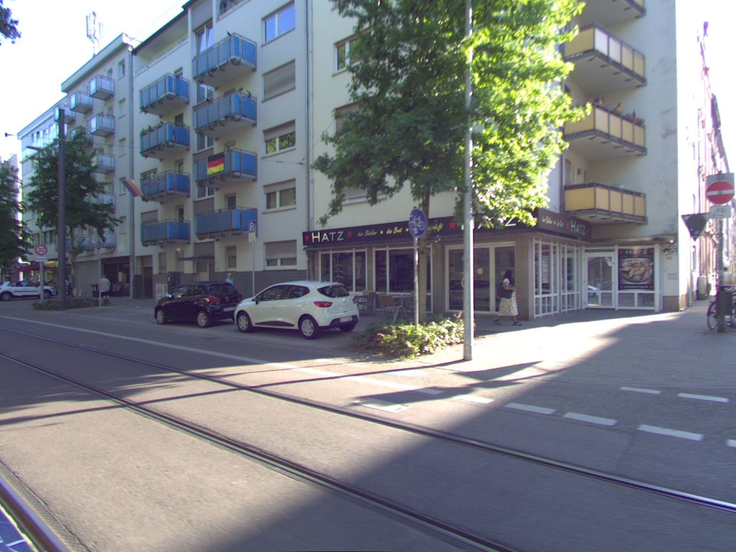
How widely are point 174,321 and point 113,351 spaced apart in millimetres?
5455

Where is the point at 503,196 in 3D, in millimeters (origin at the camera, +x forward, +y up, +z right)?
(10921, 1816, 3152)

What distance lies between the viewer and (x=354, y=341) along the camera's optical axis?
11.7 m

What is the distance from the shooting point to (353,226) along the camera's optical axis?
1894 cm

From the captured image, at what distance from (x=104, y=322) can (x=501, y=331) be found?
1532 centimetres

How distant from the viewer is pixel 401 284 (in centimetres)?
2115

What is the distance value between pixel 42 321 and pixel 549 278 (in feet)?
67.0

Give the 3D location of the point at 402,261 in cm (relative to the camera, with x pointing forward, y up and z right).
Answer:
(2419, 73, 176)

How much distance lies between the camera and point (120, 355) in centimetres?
958

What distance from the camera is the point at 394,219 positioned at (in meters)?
17.6

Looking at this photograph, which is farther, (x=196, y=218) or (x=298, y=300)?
(x=196, y=218)

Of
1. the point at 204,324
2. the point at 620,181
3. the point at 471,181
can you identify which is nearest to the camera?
the point at 471,181

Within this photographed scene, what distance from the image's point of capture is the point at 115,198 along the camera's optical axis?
33.0 meters

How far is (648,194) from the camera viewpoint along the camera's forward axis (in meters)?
19.1

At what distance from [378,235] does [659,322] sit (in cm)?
951

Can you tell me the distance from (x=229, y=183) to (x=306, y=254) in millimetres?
6473

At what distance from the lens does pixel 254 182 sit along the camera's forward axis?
75.3ft

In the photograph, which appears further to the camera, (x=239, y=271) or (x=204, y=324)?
(x=239, y=271)

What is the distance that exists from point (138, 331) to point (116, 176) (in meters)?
23.1

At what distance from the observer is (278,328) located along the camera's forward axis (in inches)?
480

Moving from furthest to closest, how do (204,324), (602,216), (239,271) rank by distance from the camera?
1. (239,271)
2. (602,216)
3. (204,324)

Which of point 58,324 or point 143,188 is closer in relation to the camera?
point 58,324

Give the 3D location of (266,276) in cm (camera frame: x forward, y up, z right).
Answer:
(2241, -2, -505)
